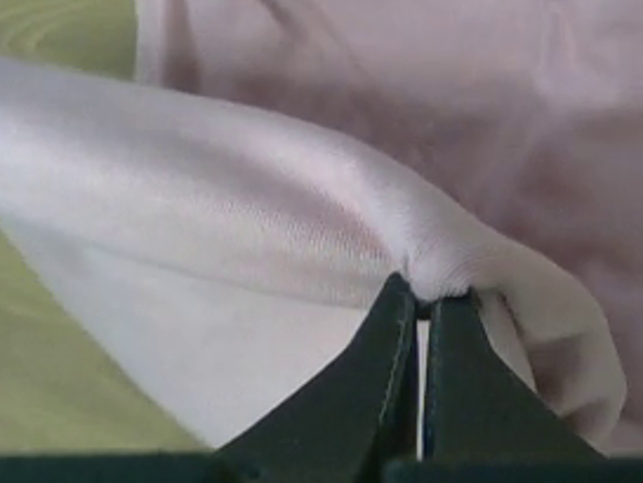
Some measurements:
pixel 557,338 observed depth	17 centimetres
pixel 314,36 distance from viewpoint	32 centimetres
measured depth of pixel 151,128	19 centimetres
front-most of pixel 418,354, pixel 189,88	Pixel 418,354
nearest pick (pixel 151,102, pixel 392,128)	Pixel 151,102
